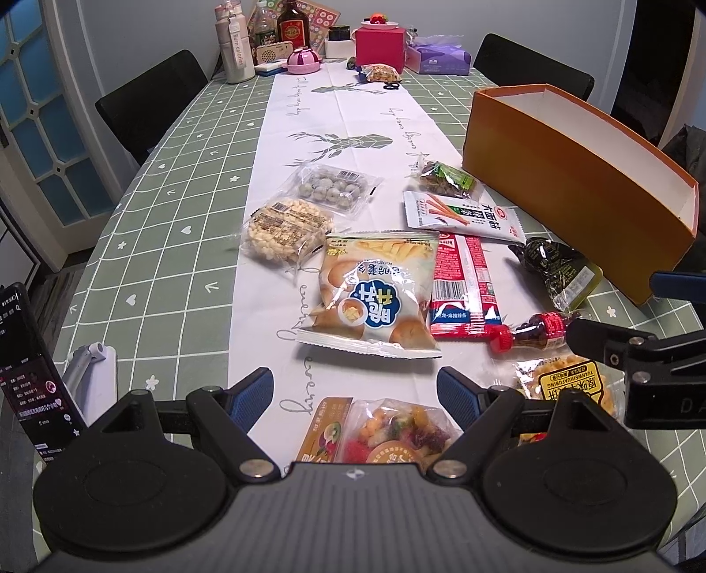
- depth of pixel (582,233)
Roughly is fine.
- 30 cm.
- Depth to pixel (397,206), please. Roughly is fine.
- 36 cm.
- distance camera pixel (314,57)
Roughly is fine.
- 68 cm.
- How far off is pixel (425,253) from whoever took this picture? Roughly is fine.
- 28 cm.
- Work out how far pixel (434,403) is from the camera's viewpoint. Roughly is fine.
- 22 cm.
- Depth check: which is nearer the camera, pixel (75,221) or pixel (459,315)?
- Pixel (459,315).
